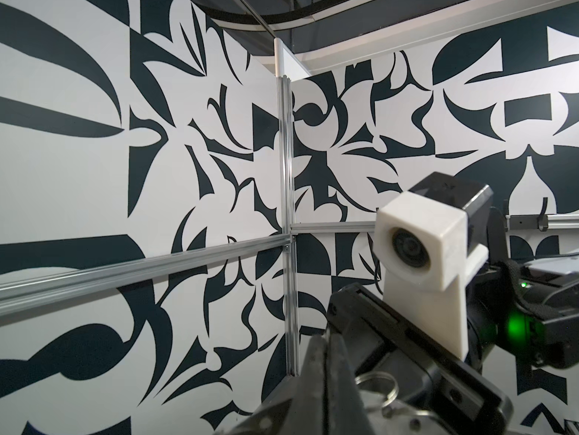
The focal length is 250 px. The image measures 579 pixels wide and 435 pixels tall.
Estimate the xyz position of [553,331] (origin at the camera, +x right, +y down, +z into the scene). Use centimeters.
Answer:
(18.9, 7.7, 15.6)

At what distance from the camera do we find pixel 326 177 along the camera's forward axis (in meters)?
0.809

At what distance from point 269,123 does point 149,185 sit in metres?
0.442

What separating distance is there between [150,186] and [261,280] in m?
0.396

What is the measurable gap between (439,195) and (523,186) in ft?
2.237

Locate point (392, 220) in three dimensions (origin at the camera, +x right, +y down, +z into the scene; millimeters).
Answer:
(43, 1, 99)

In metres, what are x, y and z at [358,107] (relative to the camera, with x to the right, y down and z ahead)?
(0.217, -0.320, 0.747)

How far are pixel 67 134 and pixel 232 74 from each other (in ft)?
1.320

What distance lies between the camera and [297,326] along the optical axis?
872mm

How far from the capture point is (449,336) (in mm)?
117

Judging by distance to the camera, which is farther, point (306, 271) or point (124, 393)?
point (306, 271)

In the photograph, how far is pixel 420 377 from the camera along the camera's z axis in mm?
109

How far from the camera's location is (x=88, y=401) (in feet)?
1.402

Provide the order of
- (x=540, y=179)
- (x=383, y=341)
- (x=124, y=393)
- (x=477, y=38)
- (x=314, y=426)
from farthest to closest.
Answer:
(x=477, y=38) → (x=540, y=179) → (x=124, y=393) → (x=383, y=341) → (x=314, y=426)

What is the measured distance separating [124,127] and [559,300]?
0.602 metres

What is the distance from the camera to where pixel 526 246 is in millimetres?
540

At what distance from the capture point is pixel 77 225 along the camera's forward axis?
0.410m

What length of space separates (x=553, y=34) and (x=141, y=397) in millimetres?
1132

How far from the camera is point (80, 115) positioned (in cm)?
41.1

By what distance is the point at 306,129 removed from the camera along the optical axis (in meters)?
0.843

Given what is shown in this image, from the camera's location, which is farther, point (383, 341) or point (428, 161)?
point (428, 161)

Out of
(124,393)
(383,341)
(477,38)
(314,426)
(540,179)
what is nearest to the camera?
(314,426)
